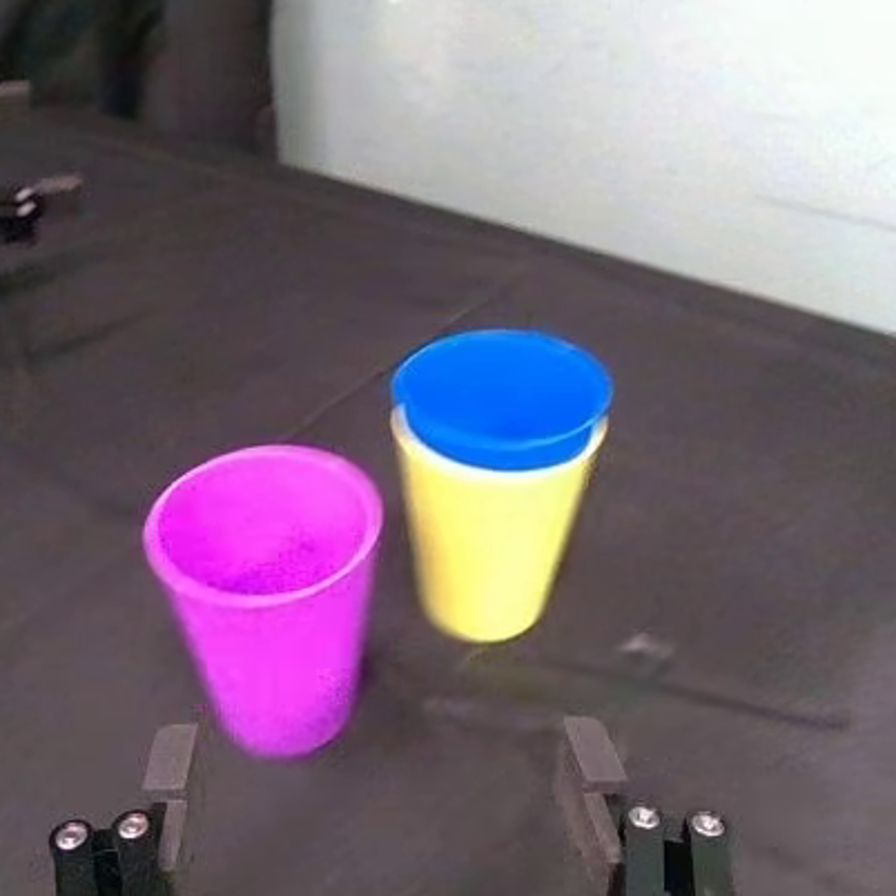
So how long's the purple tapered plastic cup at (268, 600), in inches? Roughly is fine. About 4 inches.
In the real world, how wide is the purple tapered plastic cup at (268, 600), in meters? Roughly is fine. Around 0.06 meters across.
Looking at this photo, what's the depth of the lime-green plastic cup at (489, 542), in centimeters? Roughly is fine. About 27 centimeters from the camera.
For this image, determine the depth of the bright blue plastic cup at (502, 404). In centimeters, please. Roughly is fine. The bright blue plastic cup at (502, 404) sits about 30 centimeters away.
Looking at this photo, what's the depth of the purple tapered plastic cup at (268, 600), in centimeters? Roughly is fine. Its depth is about 22 centimeters.
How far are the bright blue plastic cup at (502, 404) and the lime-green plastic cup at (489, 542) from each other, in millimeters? Roughly 57 millimeters in a straight line.
